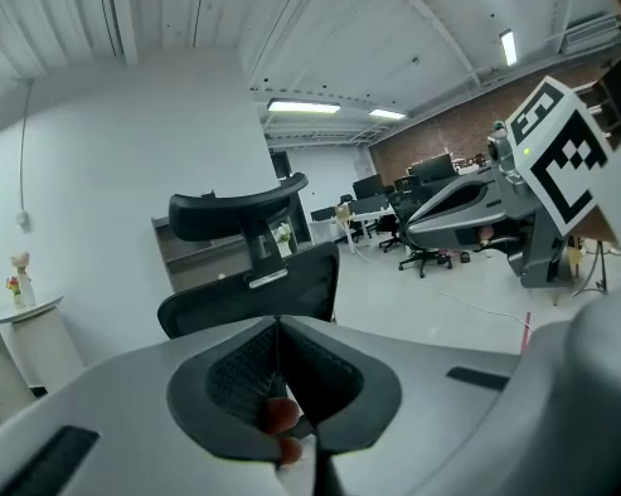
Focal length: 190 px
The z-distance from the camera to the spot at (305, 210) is 4.5 m.
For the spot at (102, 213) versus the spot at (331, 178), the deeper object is the spot at (331, 178).
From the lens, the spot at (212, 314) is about 0.4 m away.
